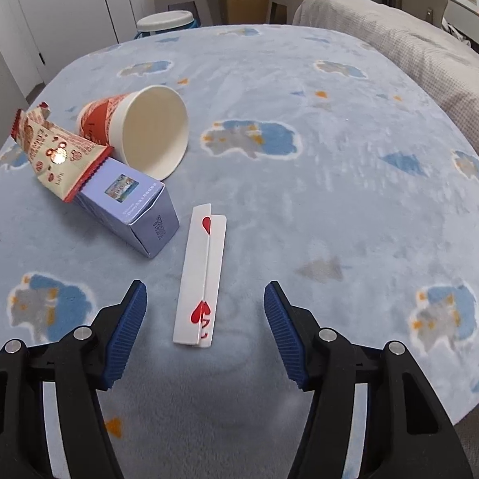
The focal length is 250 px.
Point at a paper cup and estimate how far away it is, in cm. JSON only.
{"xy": [143, 125], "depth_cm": 15.9}
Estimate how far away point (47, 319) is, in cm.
14.0
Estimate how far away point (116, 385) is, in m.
0.117
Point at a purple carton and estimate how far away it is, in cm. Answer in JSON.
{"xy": [132, 204], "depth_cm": 12.8}
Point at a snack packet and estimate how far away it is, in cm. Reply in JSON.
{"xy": [62, 158], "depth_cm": 13.8}
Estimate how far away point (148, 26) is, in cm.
79.8
